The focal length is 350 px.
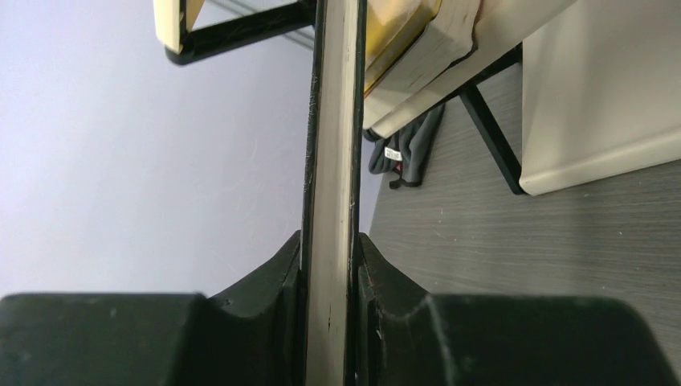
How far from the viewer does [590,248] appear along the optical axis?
1.113ft

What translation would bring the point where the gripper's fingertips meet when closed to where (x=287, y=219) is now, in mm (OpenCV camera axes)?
(-109, 32, 645)

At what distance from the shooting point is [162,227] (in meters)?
0.706

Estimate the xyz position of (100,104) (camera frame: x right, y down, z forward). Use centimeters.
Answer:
(-47.1, -18.4, 68.7)

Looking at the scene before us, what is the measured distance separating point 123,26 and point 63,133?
0.820 ft

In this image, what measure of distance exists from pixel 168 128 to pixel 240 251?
0.300 metres

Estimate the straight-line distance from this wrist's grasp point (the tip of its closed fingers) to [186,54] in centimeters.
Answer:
24.5

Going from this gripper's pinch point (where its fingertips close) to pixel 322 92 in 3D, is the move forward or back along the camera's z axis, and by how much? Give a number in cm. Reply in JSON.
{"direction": "back", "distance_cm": 3.6}

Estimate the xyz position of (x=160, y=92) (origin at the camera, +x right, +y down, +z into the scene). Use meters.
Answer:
(-0.369, -0.219, 0.723)

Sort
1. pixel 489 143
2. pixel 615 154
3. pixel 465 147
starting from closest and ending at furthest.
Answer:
1. pixel 615 154
2. pixel 489 143
3. pixel 465 147

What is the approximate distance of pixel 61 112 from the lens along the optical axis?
664 mm

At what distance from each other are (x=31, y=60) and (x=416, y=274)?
2.690 ft

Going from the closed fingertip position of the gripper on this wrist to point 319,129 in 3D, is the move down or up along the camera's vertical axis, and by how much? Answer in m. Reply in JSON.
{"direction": "up", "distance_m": 0.040}

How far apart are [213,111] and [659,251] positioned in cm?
74.9

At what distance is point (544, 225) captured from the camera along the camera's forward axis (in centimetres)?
39.5

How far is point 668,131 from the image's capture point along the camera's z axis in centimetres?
28.5

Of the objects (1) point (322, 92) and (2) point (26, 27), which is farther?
(2) point (26, 27)

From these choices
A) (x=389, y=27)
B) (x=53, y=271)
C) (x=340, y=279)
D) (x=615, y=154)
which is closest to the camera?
(x=340, y=279)

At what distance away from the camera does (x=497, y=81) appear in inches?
21.47

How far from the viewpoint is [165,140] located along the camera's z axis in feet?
2.359

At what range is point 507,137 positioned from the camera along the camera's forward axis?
490 mm

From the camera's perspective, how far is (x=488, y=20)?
213 mm

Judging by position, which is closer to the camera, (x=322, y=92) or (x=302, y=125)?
(x=322, y=92)

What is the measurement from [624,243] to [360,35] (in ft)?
1.100

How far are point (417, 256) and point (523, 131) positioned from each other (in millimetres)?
266

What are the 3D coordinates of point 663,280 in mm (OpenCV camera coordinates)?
(267, 68, 280)
